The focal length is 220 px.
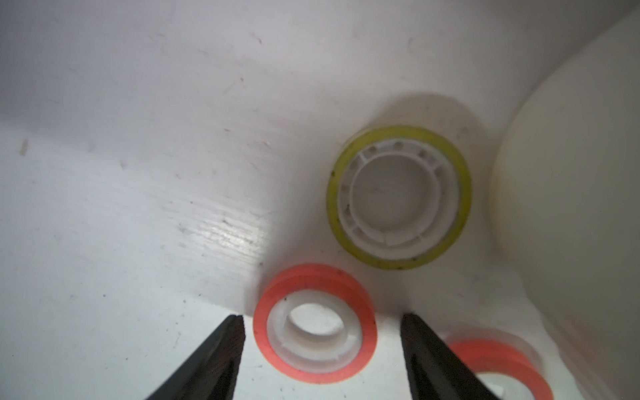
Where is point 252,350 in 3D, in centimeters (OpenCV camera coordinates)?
(-3.3, 7.0, 10.9)

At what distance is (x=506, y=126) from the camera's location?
0.074 metres

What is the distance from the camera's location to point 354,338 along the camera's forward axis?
9.7 centimetres

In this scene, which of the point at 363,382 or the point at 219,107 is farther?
the point at 363,382

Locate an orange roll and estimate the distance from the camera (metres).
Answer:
(277,297), 0.092 metres

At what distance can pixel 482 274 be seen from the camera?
88mm

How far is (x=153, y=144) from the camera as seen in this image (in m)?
0.086

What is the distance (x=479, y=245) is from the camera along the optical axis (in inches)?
3.33

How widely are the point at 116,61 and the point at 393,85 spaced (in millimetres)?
96

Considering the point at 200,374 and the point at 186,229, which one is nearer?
the point at 200,374

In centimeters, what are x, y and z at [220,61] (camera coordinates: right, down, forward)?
(-3.4, -4.3, 7.6)

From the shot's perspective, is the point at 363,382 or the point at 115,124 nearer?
the point at 115,124

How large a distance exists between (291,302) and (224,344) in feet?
0.090

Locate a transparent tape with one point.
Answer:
[398,198]

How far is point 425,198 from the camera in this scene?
0.250 ft

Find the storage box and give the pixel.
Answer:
(571,173)

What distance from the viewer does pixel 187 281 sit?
0.333ft

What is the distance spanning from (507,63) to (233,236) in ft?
0.365

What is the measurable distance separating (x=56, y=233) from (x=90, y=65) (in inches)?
2.84

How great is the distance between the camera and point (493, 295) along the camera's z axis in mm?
90
